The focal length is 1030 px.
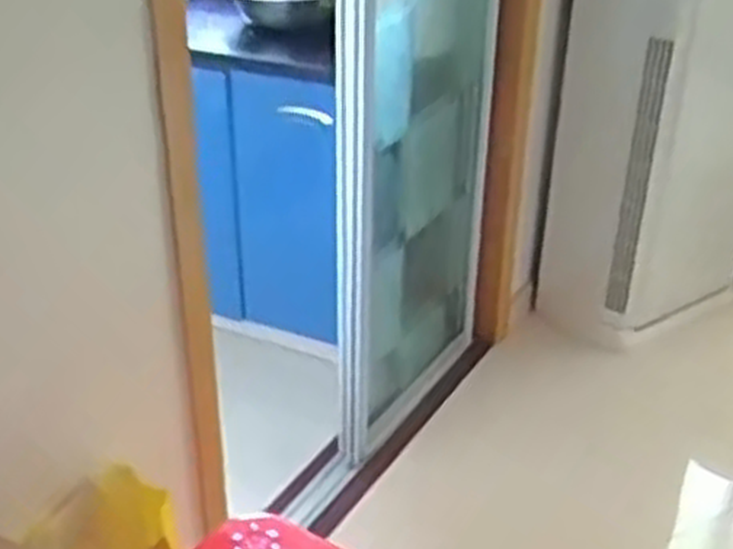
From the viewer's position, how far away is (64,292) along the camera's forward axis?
4.353 ft

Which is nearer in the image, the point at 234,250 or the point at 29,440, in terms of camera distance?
the point at 29,440

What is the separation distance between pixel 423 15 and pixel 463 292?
79.3 centimetres

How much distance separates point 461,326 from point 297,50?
80.1 centimetres

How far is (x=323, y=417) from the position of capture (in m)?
2.57

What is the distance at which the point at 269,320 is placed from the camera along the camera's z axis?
2.74 metres

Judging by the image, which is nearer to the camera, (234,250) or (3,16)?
(3,16)

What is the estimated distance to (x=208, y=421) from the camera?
153.5 cm

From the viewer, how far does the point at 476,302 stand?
2811mm

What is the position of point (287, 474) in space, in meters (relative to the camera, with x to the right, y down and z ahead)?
(-0.197, 0.494, 2.502)

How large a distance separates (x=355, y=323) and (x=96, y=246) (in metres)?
0.97

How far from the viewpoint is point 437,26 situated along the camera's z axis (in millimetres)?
2246

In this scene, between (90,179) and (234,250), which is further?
(234,250)

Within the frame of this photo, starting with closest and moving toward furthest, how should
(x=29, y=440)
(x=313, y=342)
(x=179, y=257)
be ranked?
1. (x=29, y=440)
2. (x=179, y=257)
3. (x=313, y=342)

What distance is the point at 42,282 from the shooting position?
1303 millimetres

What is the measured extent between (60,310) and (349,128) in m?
0.92

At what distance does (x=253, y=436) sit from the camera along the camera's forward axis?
2532 mm

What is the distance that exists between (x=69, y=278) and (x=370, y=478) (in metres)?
1.19

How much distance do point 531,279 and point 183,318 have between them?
1606mm

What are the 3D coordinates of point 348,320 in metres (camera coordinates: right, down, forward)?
(-0.042, 0.101, 2.243)

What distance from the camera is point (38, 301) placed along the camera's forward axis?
1302mm

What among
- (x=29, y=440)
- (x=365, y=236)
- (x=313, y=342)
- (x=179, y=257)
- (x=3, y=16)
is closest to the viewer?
(x=3, y=16)

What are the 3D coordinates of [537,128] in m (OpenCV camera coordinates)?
(0.448, -0.381, 2.842)
